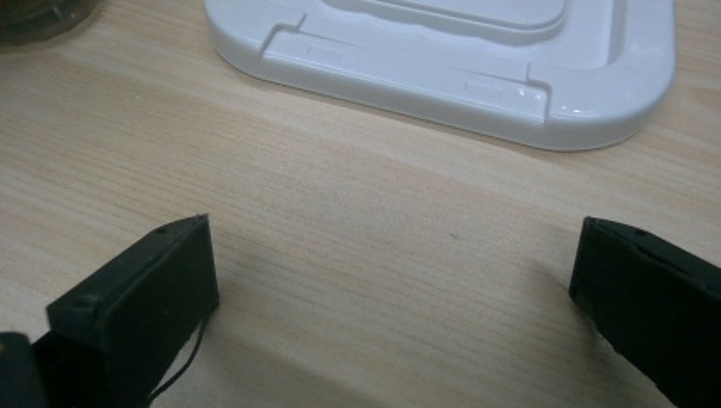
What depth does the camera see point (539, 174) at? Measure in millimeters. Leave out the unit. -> 113
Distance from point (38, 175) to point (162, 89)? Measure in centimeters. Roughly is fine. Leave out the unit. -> 5
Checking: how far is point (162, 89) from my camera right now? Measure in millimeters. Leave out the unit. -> 129
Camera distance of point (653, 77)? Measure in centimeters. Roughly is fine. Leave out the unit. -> 12
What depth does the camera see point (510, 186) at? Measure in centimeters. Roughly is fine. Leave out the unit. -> 11
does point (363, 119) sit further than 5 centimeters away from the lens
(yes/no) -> yes
